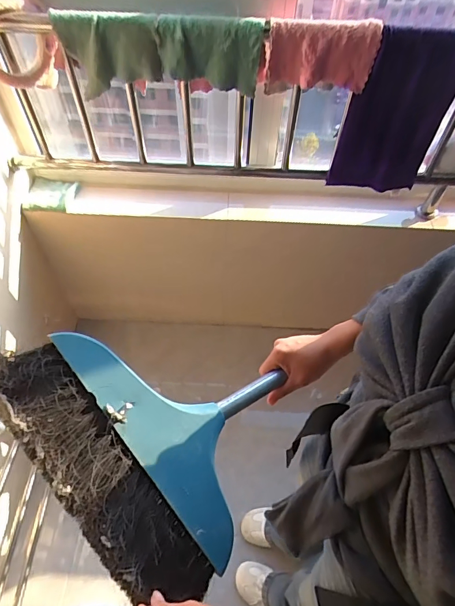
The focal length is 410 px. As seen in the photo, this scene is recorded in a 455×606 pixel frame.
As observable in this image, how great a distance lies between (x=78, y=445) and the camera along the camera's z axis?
1.440 ft

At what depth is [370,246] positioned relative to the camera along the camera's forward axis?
1.280m

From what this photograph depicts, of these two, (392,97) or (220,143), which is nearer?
(392,97)

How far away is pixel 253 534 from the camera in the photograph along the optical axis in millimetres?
1172

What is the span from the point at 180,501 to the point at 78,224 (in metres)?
0.959

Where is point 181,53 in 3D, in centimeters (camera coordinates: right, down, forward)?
(-9.5, -51.0, 83.3)

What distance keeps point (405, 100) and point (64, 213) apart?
0.916 metres

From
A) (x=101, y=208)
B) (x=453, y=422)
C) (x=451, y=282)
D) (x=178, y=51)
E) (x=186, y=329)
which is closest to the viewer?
(x=453, y=422)

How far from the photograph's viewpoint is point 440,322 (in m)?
0.267

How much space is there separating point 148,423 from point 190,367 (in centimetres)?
126.3

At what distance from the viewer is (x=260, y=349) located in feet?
5.428

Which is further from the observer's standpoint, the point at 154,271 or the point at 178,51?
the point at 154,271

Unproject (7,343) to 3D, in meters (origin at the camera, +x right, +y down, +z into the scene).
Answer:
(-0.600, 0.110, 1.111)

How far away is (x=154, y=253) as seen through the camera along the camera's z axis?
4.286 ft

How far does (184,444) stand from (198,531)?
3.62 inches

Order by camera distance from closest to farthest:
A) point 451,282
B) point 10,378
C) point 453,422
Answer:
point 453,422 → point 451,282 → point 10,378

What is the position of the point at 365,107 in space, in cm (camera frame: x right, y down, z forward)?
(30.7, -43.5, 90.6)

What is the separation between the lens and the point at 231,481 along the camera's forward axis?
1518mm

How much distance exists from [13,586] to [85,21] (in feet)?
4.640

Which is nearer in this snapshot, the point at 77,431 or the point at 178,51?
the point at 77,431

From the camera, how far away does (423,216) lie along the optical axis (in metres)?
1.156

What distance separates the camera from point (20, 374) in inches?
17.33

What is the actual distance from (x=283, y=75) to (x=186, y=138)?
354 mm
